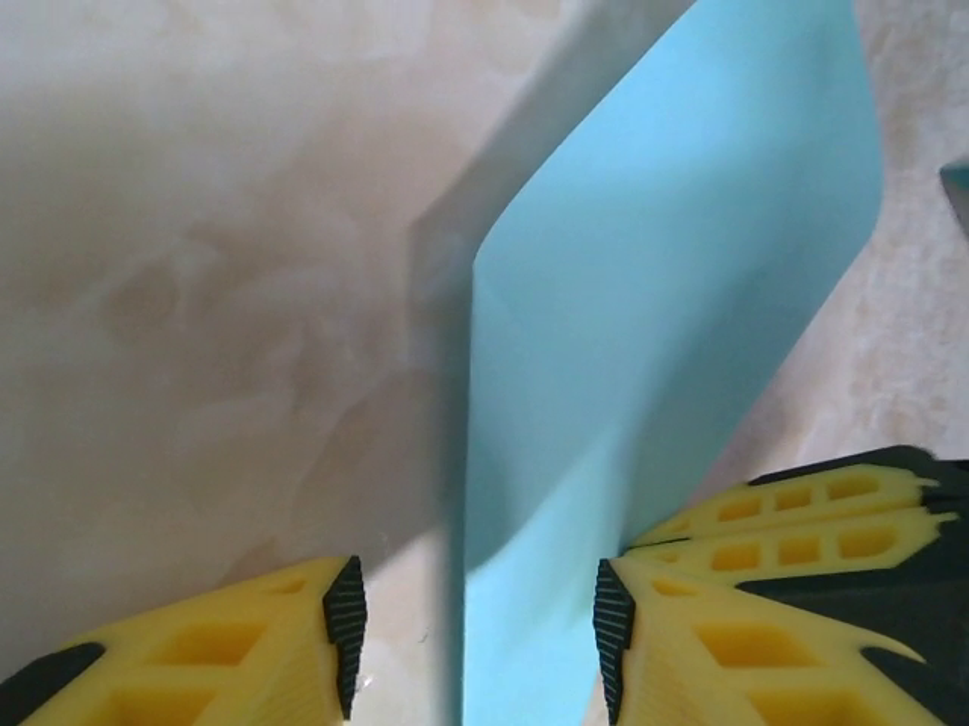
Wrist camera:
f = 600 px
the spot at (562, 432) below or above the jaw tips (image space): Above.
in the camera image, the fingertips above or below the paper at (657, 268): Below.
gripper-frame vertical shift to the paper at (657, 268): 34 mm up.
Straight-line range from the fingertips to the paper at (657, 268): 80 mm.
